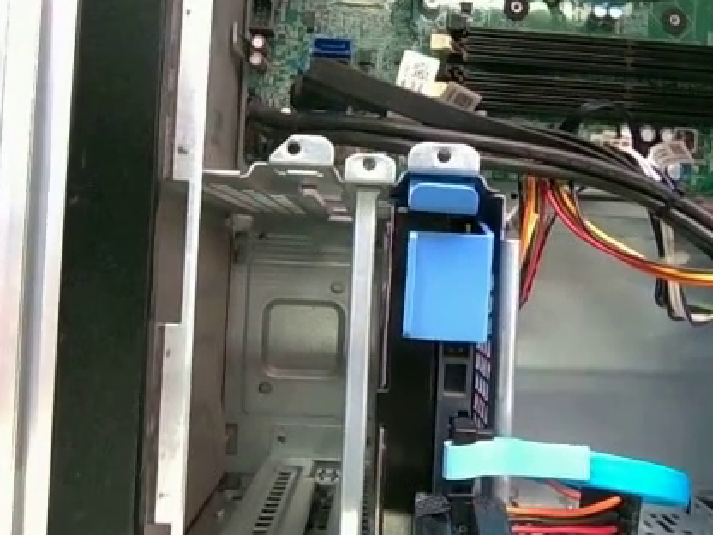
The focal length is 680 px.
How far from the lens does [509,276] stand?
166 millimetres

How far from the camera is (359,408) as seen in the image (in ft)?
0.550

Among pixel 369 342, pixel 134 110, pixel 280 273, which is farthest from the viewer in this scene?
pixel 280 273

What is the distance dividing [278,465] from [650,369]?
181mm

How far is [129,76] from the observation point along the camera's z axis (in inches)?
5.85

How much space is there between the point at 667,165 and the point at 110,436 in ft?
0.828

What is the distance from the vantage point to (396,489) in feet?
0.554

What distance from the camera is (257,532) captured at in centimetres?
23.1

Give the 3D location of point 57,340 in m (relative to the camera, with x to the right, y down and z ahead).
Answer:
(-0.063, 0.015, 0.149)

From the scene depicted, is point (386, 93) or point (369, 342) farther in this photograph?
point (386, 93)

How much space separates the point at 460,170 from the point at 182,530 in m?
0.105

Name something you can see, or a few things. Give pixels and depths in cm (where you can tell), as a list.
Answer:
- disk [449,287]: 16.3 cm
- blue data cable [563,467]

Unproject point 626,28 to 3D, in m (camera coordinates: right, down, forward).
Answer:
(0.125, -0.111, 0.301)

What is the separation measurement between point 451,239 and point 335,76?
10.5 centimetres

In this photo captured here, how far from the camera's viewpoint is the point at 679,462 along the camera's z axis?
0.317 meters

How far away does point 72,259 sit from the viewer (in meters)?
0.149

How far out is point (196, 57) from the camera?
0.156 m

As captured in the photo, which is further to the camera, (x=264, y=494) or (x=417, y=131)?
(x=264, y=494)
